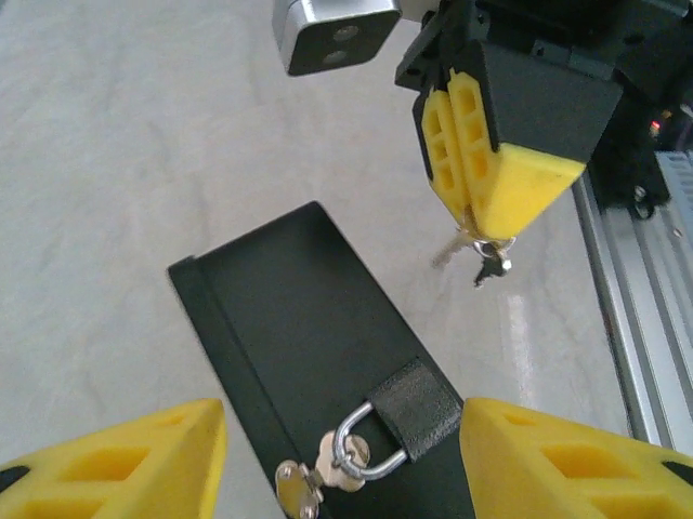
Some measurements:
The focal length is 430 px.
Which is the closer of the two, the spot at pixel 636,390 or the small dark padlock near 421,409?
The small dark padlock near 421,409
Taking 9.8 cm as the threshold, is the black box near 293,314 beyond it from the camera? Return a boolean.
True
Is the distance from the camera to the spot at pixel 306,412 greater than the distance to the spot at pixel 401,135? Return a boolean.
False
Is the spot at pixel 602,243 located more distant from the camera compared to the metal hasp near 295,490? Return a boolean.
True
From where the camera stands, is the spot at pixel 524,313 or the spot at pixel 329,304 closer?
The spot at pixel 329,304
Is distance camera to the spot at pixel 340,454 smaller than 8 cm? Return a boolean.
False
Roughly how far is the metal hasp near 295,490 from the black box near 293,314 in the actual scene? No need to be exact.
About 7 cm
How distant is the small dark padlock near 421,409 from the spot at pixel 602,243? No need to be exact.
About 34 cm
